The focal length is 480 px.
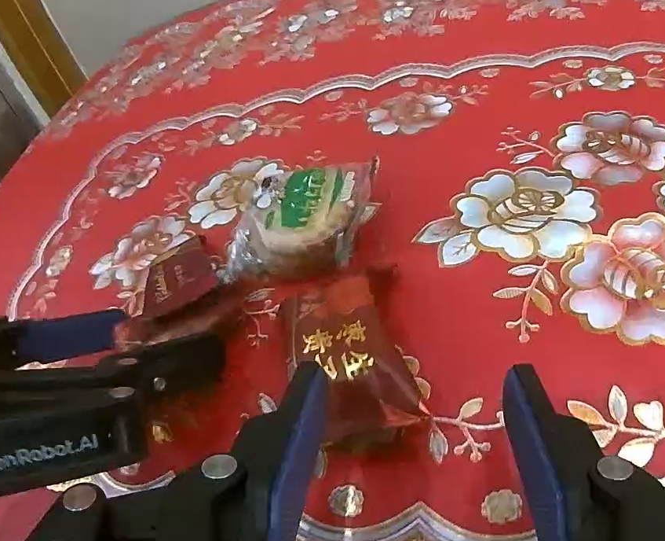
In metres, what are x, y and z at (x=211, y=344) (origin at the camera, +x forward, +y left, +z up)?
(0.179, 0.046, -0.028)

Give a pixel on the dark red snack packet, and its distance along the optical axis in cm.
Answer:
(357, 378), 14.1 cm

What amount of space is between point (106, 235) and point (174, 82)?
0.658 ft

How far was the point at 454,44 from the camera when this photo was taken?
0.964ft

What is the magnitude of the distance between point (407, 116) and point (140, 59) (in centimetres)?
44.8

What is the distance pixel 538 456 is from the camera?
0.080 meters

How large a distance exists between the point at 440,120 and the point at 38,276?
0.289m

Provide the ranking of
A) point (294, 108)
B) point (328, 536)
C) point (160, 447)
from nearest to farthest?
point (328, 536), point (160, 447), point (294, 108)

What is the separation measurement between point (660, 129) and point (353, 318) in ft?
0.570

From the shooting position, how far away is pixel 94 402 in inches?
4.48

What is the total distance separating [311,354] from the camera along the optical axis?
15.0 cm

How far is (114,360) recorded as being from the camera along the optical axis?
0.145 m

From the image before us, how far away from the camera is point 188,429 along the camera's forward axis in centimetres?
18.3

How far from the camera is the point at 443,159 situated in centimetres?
22.5

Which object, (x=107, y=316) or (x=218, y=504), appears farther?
(x=107, y=316)

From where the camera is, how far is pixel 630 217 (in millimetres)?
165

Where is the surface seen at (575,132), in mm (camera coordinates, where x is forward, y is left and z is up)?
(205, -115, 67)

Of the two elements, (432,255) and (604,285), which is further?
(432,255)
